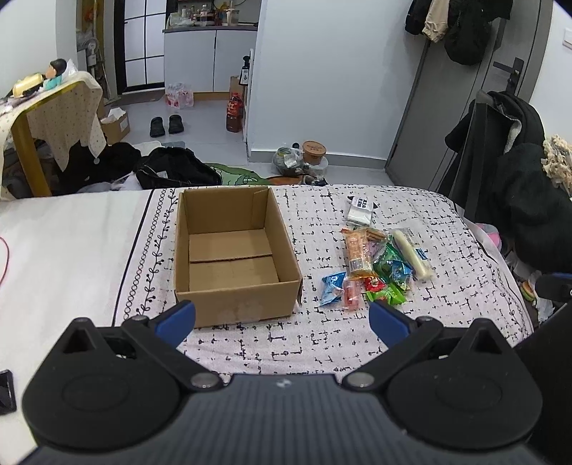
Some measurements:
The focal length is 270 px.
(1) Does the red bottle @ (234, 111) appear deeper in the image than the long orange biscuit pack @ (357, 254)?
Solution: yes
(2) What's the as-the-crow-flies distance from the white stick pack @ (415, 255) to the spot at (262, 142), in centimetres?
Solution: I'd say 128 centimetres.
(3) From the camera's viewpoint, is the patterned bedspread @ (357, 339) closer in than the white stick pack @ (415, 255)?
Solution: yes
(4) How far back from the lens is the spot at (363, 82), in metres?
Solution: It's roughly 1.28 metres from the lens.
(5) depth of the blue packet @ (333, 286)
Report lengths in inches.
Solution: Depth: 16 inches.
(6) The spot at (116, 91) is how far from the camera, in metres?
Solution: That's 2.31 metres.
